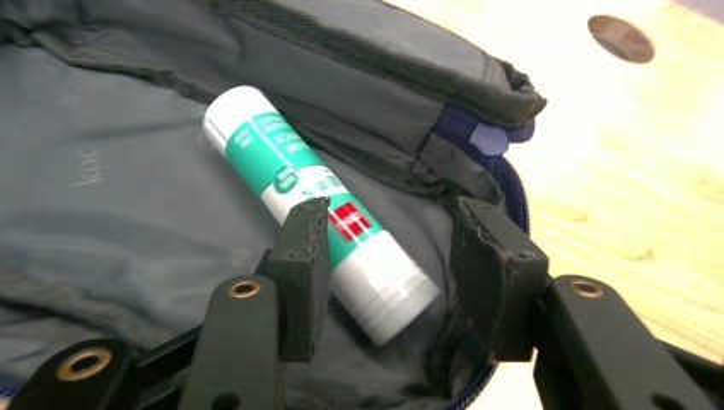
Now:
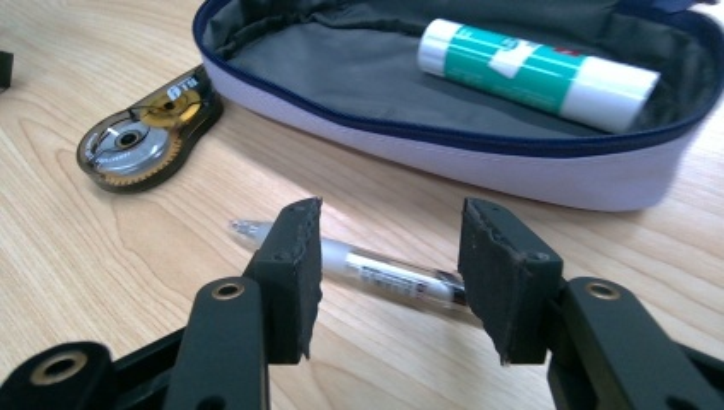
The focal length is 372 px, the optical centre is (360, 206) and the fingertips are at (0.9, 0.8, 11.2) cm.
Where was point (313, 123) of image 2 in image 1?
out of view
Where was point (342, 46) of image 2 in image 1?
[83, 101]
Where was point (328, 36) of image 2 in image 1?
[62, 79]
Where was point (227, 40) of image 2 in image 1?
out of view
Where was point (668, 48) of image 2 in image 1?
[481, 191]
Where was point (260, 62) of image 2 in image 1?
out of view
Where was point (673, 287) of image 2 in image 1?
out of view
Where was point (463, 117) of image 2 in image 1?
[241, 258]
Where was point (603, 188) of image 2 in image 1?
out of view
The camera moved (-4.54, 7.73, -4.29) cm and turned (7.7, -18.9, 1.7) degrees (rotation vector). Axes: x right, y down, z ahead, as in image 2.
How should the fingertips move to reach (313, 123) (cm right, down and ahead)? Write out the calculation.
In image 1: out of view, so can't triangulate
Depth ≈ 14.9 cm
Right of the camera = (x − centre x) × depth ÷ focal length = (313 − 360) × 14.9 ÷ 372 = -1.9 cm
Down from the camera = (y − centre y) × depth ÷ focal length = (123 − 206) × 14.9 ÷ 372 = -3.3 cm
From the fingertips = (right, down, depth) − fingertips = (-1.9, -3.3, 14.9) − (0.9, 0.8, 11.2) = (-2.8, -4.1, 3.7) cm
Between the fingers? no
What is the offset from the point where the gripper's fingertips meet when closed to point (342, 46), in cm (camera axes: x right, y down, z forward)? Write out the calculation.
In image 1: (83, 101)
Lens distortion: small
Without the rotation = (83, 101) rotated by (-7.7, 18.9, -1.7) degrees = (243, 171)
Shift in y = 171 − 46 = 125 px
Pixels from centre = 171 − 206 = -35 px
Depth = (focal length × move down − pixels from centre × move ahead) ÷ shift = (372 × 7.73 − (-35) × (-4.29)) ÷ 125 = (2875.56 − 150.15) ÷ 125 = 2725.41 ÷ 125 = 21.8 cm
Right of the camera = (x − centre x) × depth ÷ focal length = (342 − 360) × 21.8 ÷ 372 = -1.1 cm
Down from the camera = (y − centre y) × depth ÷ focal length = (46 − 206) × 21.8 ÷ 372 = -9.4 cm
From the fingertips = (right, down, depth) − fingertips = (-1.1, -9.4, 21.8) − (0.9, 0.8, 11.2) = (-2.0, -10.2, 10.6) cm
Between the fingers? no
